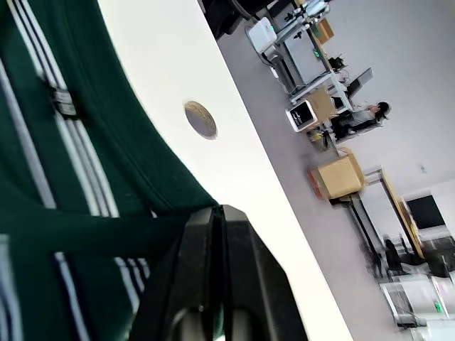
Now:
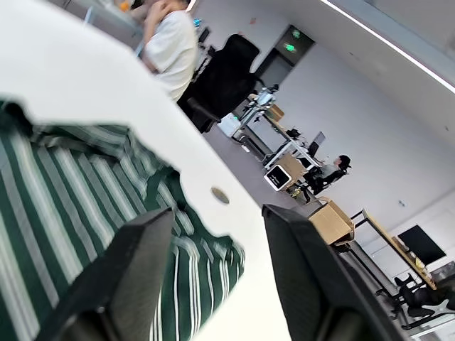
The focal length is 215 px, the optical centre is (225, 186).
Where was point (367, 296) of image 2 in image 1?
on the gripper
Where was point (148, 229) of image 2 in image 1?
on the gripper
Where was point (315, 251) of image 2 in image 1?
on the gripper
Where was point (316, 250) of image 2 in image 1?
on the gripper
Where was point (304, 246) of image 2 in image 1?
on the gripper
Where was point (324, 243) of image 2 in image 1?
on the gripper
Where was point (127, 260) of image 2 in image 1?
on the gripper
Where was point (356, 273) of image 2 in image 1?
on the gripper
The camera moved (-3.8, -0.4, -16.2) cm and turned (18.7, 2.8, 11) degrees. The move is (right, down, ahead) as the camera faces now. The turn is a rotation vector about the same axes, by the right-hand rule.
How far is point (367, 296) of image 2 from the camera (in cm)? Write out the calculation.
In image 1: it moves with the camera, so can't triangulate
Depth by eye ≈ 5.5 cm
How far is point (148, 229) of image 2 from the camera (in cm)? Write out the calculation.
In image 1: it moves with the camera, so can't triangulate
Depth by eye ≈ 7.5 cm
